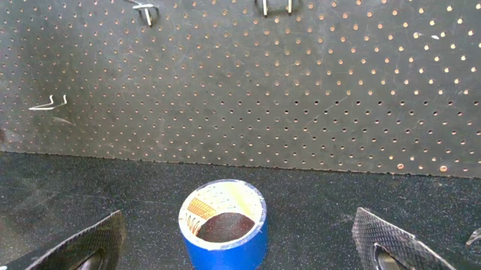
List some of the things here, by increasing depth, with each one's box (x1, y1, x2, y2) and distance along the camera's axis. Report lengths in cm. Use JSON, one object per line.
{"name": "blue tape roll", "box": [179, 179, 268, 270], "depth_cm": 22.1}
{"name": "black pegboard", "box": [0, 0, 481, 177], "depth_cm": 30.2}
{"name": "metal pegboard hook", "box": [29, 94, 67, 110], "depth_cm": 42.8}

